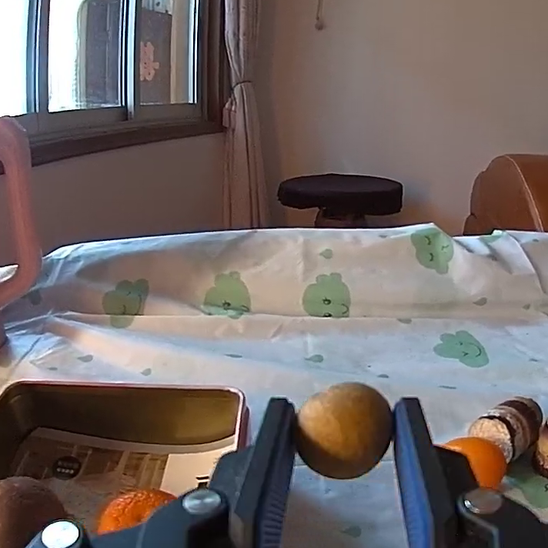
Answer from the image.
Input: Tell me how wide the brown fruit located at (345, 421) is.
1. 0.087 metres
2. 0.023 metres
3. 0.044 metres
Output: 2
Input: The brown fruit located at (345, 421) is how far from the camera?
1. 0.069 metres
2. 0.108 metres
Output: 2
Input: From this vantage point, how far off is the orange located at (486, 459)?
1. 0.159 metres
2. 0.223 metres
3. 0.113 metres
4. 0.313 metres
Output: 2
